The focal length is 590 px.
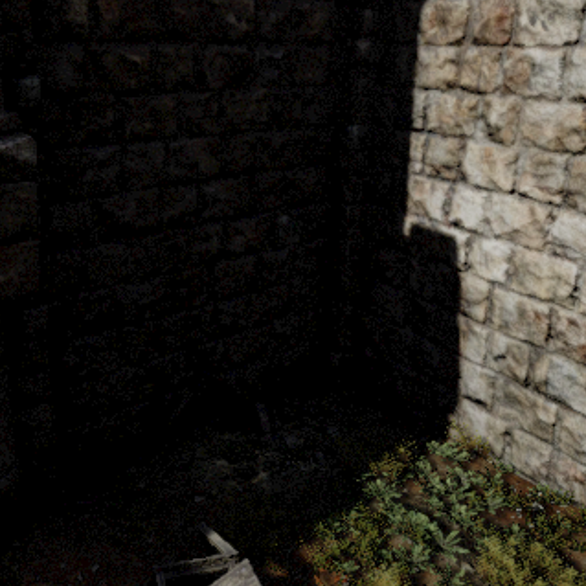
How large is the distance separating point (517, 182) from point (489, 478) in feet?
9.95

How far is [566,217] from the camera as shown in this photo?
5.44 meters

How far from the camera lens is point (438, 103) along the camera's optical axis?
6208mm

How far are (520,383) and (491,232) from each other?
5.09 ft

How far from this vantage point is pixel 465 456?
6.89 meters

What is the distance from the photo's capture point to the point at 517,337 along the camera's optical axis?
20.2ft

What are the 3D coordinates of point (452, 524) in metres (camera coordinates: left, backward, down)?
(-1.45, -5.86, 2.06)

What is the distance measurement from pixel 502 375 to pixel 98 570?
424cm

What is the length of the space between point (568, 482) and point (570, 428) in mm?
554

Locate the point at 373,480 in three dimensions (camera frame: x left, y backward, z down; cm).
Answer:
(-81, -643, 185)

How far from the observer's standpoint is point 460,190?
20.5ft

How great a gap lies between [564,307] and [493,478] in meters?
2.01

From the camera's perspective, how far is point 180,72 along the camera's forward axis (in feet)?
18.2

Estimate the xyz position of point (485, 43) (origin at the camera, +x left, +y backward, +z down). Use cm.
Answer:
(-191, -563, -251)

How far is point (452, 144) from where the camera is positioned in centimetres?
618

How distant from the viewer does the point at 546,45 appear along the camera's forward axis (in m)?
5.19

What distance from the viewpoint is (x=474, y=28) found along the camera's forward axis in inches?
224
